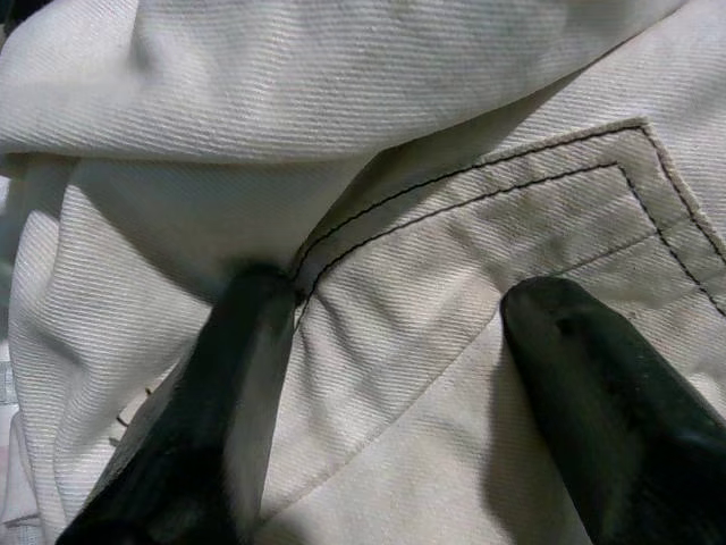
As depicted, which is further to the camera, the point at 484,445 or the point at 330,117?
the point at 484,445

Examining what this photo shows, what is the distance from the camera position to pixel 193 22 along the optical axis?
0.068m

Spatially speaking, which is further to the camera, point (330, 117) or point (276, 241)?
point (276, 241)

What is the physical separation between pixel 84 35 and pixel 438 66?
0.069 metres

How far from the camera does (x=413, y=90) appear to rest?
6.3 centimetres

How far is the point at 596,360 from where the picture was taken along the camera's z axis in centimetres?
6.9

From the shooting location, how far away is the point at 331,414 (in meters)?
0.097

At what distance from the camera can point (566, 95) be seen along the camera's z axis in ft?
0.263

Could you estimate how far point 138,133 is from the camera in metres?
0.069

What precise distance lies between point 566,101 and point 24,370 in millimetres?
122

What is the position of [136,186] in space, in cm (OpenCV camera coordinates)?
(-4.2, -1.5, 8.4)

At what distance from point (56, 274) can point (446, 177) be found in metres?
0.078

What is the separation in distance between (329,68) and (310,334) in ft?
0.189

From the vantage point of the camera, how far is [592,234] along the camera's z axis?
0.086m

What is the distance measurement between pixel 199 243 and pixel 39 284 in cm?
3.4

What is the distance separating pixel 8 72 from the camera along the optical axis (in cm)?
8.4

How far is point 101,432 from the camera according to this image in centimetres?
9.6

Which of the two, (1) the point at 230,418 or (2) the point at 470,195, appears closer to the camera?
(1) the point at 230,418

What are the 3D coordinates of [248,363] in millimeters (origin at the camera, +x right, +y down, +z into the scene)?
(-17, 15, 69)

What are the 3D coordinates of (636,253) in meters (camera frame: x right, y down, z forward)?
(0.052, -0.002, 0.086)

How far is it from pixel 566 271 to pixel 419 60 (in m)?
0.053
